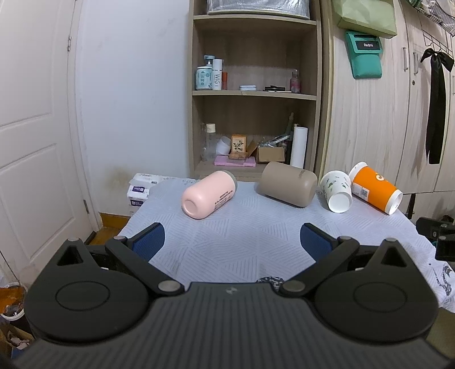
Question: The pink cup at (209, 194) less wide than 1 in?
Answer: No.

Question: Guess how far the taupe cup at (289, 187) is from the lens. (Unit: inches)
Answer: 15.7 in.

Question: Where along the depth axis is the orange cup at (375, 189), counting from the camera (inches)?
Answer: 15.4 in.

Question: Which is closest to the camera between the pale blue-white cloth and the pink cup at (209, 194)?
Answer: The pale blue-white cloth.

